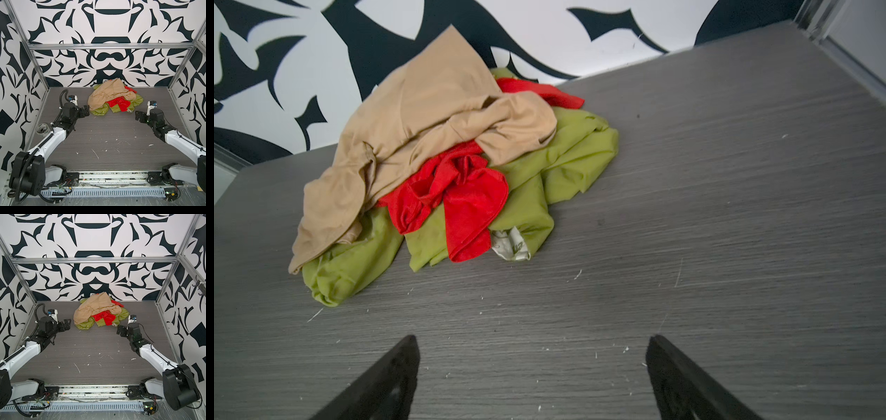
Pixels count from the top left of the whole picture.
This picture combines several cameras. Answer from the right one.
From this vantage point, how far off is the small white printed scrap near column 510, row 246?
255 mm
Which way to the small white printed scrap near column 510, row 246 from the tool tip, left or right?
Left
